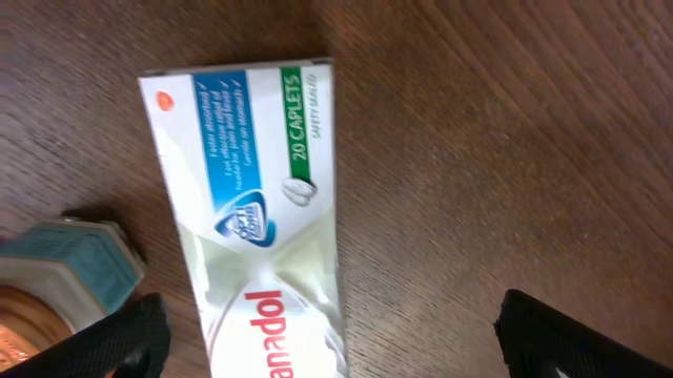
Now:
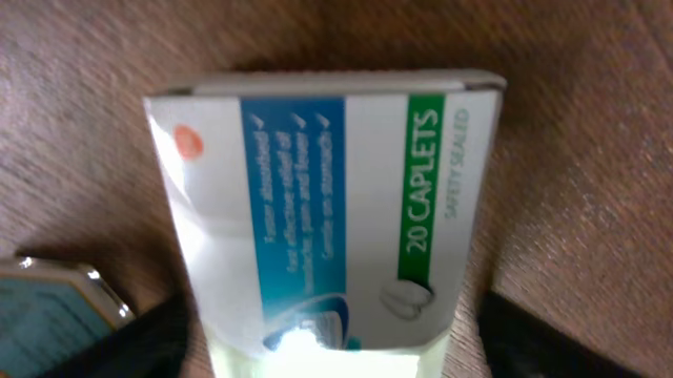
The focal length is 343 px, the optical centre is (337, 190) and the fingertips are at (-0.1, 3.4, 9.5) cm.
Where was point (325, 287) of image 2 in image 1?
[249, 185]
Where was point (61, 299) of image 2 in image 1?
[100, 238]
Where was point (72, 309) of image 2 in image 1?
[106, 243]
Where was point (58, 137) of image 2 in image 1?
[77, 120]
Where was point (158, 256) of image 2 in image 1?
[159, 214]
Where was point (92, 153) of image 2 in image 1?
[102, 131]
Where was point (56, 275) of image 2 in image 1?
[93, 226]
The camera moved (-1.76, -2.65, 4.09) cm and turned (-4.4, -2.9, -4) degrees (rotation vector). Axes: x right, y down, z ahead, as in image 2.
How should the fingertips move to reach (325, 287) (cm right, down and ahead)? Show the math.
Same point in image 1: (249, 185)
Lens distortion: small
Corrected for the turn = (249, 185) rotated by (4.4, 2.9, 4) degrees = (268, 153)
Shift in y = 153 - 287 = -134 px
Pixels from centre = 153 - 190 = -37 px
Depth = (focal length * move down - pixels from centre * move ahead) / shift = (343 * (-2.65) - (-37) * 4.09) / (-134) = (-908.95 - (-151.33)) / (-134) = -757.62 / (-134) = 5.7 cm
Right of the camera = (x - centre x) * depth / focal length = (325 - 337) * 5.7 / 343 = -0.2 cm
Down from the camera = (y - centre y) * depth / focal length = (287 - 190) * 5.7 / 343 = 1.6 cm
Offset = (right, down, depth) - fingertips = (-0.2, 1.6, 5.7) - (-0.1, 3.4, 9.5) = (-0.1, -1.8, -3.8) cm
Between the fingers? no
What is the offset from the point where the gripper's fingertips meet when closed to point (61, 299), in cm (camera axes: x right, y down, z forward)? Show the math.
Same point in image 1: (100, 238)
Lens distortion: small
Corrected for the turn = (100, 238) rotated by (4.4, 2.9, 4) degrees = (124, 195)
Shift in y = 195 - 299 = -104 px
Pixels from centre = 195 - 190 = 5 px
Depth = (focal length * move down - pixels from centre * move ahead) / shift = (343 * (-2.65) - 5 * 4.09) / (-104) = (-908.95 - 20.45) / (-104) = -929.4 / (-104) = 8.9 cm
Right of the camera = (x - centre x) * depth / focal length = (61 - 337) * 8.9 / 343 = -7.2 cm
Down from the camera = (y - centre y) * depth / focal length = (299 - 190) * 8.9 / 343 = 2.8 cm
Offset = (right, down, depth) - fingertips = (-7.2, 2.8, 8.9) - (-0.1, 3.4, 9.5) = (-7.1, -0.6, -0.6) cm
Between the fingers? no
